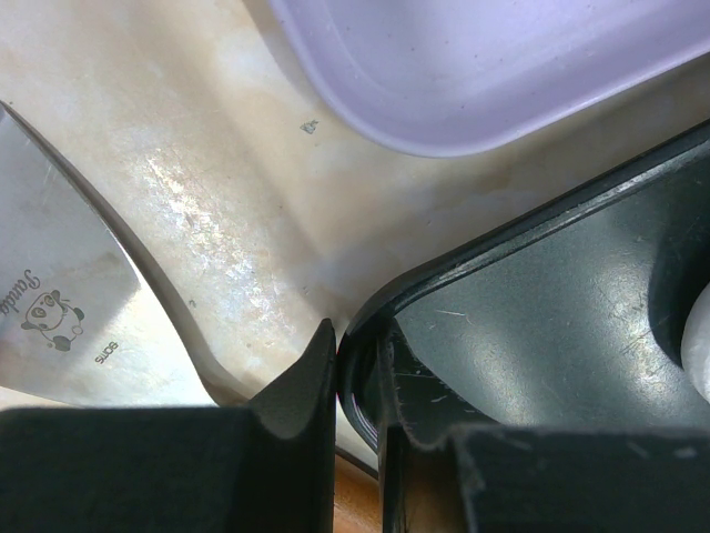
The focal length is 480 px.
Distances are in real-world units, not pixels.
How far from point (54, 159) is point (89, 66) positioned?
2.6 centimetres

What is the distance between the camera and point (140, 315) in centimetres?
14.3

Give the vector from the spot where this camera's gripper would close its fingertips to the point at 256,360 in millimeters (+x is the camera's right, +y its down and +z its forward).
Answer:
(-34, 12, 9)

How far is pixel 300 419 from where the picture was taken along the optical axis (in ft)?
0.26

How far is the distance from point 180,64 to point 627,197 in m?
0.12

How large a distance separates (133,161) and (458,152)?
0.08 m

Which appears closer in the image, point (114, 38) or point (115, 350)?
point (114, 38)

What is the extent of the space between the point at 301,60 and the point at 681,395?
180 mm

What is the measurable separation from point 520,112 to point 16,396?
17.8 centimetres

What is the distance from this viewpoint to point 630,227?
139 millimetres

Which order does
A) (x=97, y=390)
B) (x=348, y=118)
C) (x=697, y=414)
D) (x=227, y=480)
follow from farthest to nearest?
(x=697, y=414), (x=97, y=390), (x=348, y=118), (x=227, y=480)

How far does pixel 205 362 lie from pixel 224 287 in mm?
31

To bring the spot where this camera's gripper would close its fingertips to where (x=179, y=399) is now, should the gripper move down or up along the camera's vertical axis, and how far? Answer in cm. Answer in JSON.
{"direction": "down", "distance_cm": 2.5}

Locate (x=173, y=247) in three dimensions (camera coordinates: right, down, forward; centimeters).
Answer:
(-5.1, -0.5, 13.5)

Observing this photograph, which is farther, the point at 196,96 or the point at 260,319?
the point at 260,319

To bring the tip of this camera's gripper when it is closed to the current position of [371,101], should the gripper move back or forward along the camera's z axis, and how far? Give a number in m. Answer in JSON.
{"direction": "back", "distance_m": 0.034}

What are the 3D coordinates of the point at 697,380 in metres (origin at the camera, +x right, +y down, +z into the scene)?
(0.113, 0.038, 0.155)

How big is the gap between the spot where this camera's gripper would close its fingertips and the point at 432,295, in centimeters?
2.4

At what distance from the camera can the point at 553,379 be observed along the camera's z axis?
0.17 m

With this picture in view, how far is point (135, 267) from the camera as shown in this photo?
5.34 inches

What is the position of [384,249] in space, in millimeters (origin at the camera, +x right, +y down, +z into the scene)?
(9, -5, 140)

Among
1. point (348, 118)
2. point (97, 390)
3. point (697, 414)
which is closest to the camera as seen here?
point (348, 118)

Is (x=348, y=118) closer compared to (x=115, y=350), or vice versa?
(x=348, y=118)

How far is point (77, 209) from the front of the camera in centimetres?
12.6

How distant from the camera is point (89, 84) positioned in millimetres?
112

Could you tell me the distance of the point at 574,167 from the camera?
130 millimetres

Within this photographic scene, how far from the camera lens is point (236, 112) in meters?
0.12
